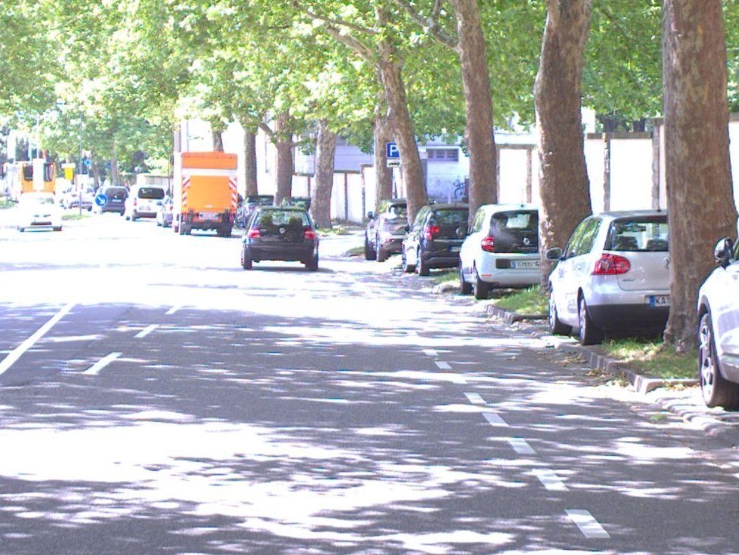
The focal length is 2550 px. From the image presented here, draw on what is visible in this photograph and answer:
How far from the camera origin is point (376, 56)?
62888 millimetres

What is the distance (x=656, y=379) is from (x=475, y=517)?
30.5ft

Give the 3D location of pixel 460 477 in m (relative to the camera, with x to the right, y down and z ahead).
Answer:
(0.51, 1.11, 14.23)

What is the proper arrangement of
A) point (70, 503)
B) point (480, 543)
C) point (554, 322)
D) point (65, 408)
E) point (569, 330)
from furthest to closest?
1. point (554, 322)
2. point (569, 330)
3. point (65, 408)
4. point (70, 503)
5. point (480, 543)

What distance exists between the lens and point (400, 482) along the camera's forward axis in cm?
1395

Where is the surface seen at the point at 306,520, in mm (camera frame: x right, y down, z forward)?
(-296, 1144, 12135)

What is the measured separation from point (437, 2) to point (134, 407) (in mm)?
34177

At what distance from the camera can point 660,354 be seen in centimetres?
2332

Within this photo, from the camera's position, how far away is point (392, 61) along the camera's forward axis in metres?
62.5

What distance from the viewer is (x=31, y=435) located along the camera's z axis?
52.5ft

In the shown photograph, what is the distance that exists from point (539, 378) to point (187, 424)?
5.80 meters

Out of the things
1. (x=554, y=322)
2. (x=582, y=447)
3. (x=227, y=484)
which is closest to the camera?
(x=227, y=484)

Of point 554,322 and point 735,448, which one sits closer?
point 735,448

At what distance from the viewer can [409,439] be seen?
53.9ft

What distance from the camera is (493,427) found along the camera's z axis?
1732 centimetres

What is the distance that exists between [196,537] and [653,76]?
39873mm

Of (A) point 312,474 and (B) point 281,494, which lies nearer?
(B) point 281,494

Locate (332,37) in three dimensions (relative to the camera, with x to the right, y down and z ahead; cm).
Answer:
(-98, -625, 6688)

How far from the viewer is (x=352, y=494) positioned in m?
13.3

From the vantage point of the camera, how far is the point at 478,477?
14.3 metres

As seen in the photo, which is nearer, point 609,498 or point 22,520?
point 22,520

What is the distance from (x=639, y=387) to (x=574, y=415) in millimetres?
2844

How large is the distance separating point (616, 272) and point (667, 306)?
0.64 m
